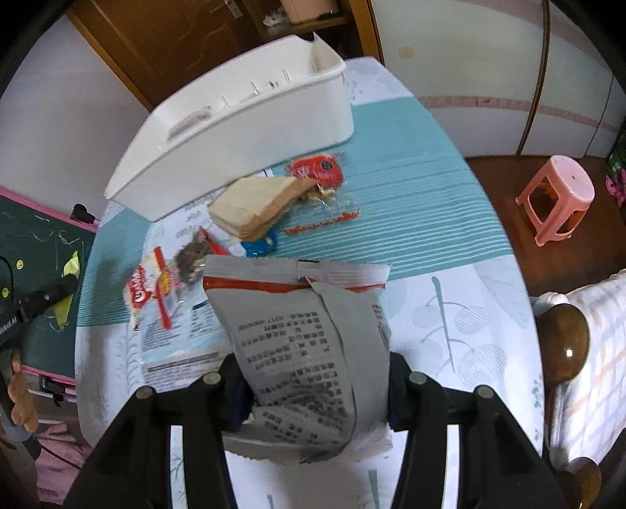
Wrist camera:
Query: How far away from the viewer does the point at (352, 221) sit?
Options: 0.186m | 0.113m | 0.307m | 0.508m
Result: 0.186m
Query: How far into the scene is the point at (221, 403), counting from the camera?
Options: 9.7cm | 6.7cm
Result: 6.7cm
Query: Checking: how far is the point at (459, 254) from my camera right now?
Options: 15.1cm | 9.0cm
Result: 15.1cm
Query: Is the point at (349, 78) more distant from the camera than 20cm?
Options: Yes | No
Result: Yes
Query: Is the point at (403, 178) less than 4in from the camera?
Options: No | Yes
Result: No
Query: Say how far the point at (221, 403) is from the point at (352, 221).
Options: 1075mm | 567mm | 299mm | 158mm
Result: 158mm
